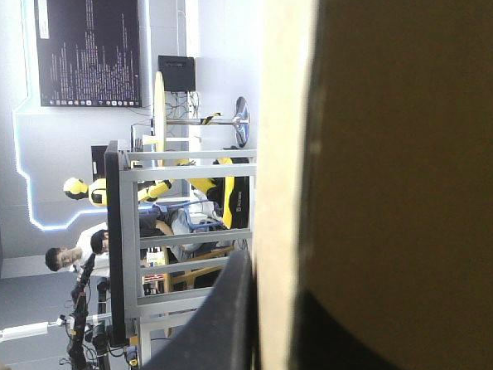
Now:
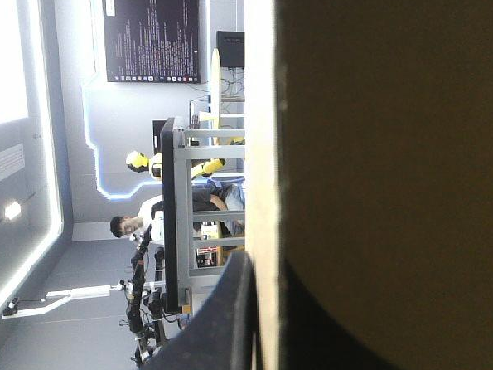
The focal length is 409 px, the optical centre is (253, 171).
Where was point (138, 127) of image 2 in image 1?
[75, 153]
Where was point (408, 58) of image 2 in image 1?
out of view
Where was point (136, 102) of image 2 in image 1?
[73, 127]
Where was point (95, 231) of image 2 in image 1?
[28, 266]
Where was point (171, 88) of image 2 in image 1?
[110, 112]
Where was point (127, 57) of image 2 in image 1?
[62, 81]
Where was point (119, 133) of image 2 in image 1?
[55, 160]
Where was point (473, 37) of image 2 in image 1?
out of view
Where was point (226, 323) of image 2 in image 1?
on the gripper
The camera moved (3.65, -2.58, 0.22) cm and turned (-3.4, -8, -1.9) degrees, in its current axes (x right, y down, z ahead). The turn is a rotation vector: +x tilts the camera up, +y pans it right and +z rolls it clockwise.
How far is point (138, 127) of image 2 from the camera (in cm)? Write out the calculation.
Match in image 1: (75, 153)
Lens distortion: small
With the camera's turn undone = (75, 153) rotated by (3.4, 8, 1.9) degrees = (140, 125)
Disparity in x = 140 - 138 = 2 px, too small to triangulate
Estimated depth: about 508.3 cm
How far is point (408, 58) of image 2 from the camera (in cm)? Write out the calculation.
Match in image 1: out of view, so can't triangulate
Estimated depth: about 7.9 cm
